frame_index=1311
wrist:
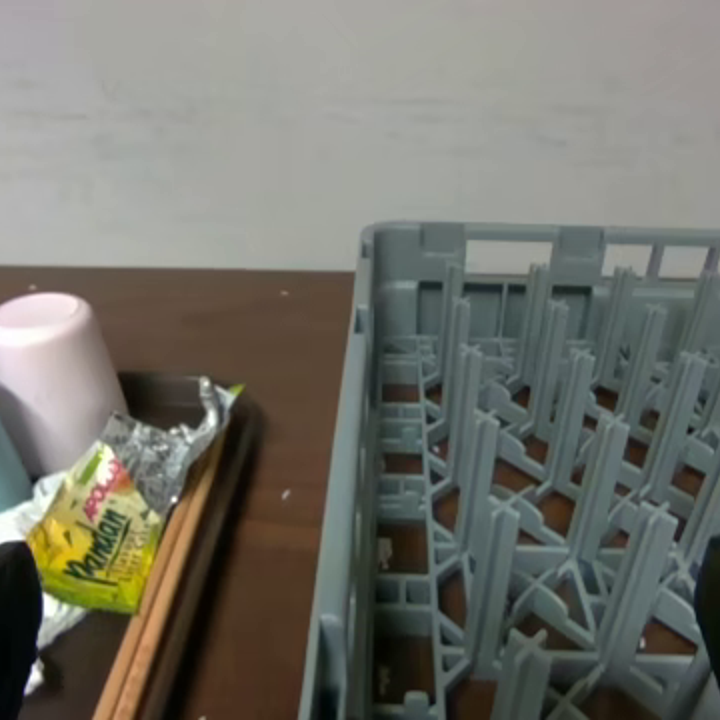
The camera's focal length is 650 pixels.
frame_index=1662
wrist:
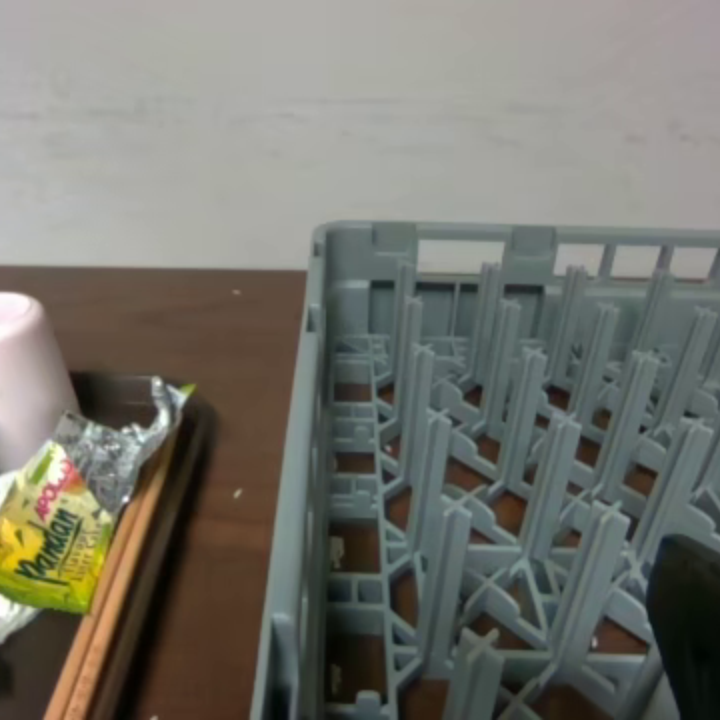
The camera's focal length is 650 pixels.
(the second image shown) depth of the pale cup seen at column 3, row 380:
33.4 centimeters.
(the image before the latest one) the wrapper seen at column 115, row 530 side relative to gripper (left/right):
Left.
